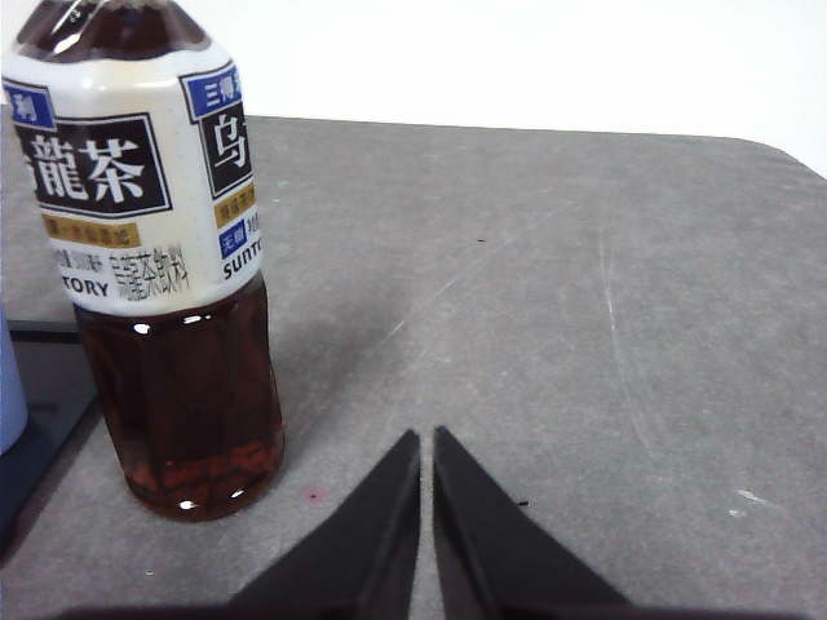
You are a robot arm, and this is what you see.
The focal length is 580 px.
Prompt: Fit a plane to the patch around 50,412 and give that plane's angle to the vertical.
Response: ~86 deg

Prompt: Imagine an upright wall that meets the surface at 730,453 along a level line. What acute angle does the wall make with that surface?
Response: ~90 deg

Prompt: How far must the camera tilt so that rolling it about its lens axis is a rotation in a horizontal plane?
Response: ~55 deg

